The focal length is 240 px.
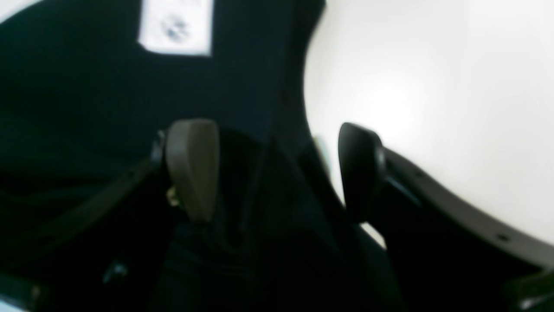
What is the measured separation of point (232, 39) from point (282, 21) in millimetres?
28

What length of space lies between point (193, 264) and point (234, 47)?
110mm

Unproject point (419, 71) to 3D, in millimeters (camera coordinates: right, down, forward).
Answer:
(78, -47, 130)

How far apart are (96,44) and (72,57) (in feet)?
0.050

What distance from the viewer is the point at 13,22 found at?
5.09 inches

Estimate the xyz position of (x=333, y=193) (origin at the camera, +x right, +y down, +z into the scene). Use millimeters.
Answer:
(27, 18, 114)

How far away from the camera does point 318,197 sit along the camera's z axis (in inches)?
4.50

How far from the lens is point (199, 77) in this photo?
125mm

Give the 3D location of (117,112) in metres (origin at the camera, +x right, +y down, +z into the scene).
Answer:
(-0.086, -0.024, 0.126)

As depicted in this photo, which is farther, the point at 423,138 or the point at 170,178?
the point at 423,138

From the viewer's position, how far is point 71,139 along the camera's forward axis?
0.124 m

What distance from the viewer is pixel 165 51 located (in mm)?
126

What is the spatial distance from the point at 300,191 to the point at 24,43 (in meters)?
0.170

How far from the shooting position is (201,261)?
11.1cm

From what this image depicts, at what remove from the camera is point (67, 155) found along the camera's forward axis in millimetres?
122

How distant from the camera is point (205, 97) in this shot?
12.4 cm

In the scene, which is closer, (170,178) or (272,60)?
(170,178)

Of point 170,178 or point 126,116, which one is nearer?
point 170,178

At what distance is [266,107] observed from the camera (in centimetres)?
11.9

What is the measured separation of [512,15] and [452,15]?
1.33 inches

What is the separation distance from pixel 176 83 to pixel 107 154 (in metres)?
0.051
